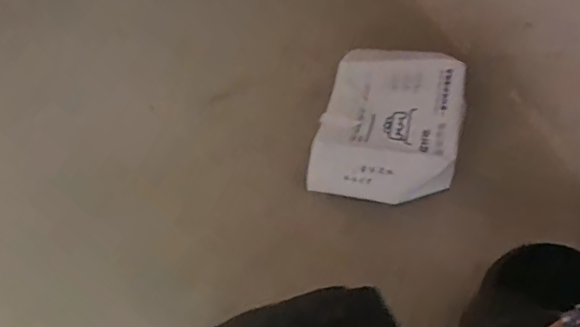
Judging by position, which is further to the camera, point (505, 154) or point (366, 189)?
point (505, 154)

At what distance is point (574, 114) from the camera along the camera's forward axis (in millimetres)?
1201

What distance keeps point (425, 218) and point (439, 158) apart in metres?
0.164

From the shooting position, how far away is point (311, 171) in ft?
4.374

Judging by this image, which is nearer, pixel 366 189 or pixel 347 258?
pixel 366 189

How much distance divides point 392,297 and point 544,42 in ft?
2.290

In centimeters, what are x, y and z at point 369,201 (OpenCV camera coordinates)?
(19.2, 9.2, 131.0)

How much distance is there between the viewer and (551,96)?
3.980 ft

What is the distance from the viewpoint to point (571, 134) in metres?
1.237

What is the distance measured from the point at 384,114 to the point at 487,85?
27.3 cm

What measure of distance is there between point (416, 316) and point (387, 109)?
0.530m

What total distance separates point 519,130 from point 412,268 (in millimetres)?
436

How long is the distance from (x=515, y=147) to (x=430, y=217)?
0.301 metres

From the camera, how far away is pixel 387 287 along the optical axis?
141.2cm

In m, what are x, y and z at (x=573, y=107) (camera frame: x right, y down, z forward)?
(0.623, -0.123, 1.191)

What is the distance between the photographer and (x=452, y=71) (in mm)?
1313

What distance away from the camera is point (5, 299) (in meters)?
1.556

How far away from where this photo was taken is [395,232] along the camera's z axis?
4.378 feet

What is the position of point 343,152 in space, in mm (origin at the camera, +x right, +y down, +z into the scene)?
(128, -27, 1298)

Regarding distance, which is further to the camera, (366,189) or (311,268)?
(311,268)

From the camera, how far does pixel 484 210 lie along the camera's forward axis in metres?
1.405
